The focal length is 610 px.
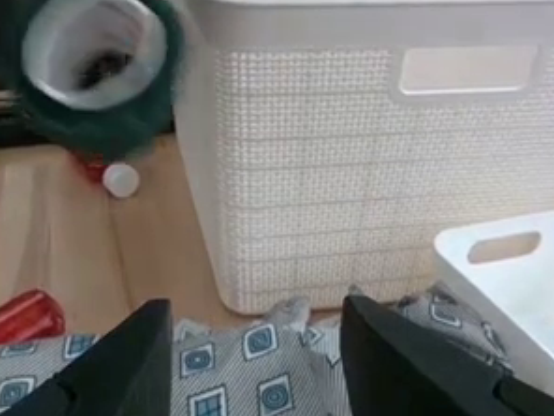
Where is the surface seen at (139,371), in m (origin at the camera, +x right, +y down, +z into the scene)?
(-0.017, 0.021, 0.074)

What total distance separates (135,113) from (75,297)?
0.317 metres

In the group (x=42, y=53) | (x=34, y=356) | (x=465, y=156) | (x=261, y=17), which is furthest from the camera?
(x=465, y=156)

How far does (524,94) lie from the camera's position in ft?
1.231

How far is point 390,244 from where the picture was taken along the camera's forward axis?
0.418 meters

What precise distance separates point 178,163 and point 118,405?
0.578 meters

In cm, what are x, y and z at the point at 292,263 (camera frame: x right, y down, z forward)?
(1.0, 3.7, 40.8)

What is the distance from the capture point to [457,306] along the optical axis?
34.7 centimetres

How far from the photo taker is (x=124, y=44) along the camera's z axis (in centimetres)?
16.2

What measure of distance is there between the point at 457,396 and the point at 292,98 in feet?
0.918

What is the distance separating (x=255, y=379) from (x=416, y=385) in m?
0.204

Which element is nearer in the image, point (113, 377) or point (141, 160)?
point (113, 377)

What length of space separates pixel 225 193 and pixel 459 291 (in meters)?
0.147

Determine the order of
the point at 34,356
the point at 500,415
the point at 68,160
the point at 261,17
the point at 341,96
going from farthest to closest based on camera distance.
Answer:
the point at 68,160
the point at 341,96
the point at 261,17
the point at 34,356
the point at 500,415

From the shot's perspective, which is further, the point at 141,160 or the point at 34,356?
the point at 141,160

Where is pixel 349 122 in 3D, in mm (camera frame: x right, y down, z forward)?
(40, -48, 356)

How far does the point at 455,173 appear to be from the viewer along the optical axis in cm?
39.6

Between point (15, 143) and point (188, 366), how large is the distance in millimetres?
471

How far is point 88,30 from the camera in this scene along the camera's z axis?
159 mm

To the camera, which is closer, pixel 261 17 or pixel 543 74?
pixel 261 17

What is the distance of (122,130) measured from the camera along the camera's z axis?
0.154 m

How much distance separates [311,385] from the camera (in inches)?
10.58

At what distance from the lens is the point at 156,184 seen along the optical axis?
0.590 meters
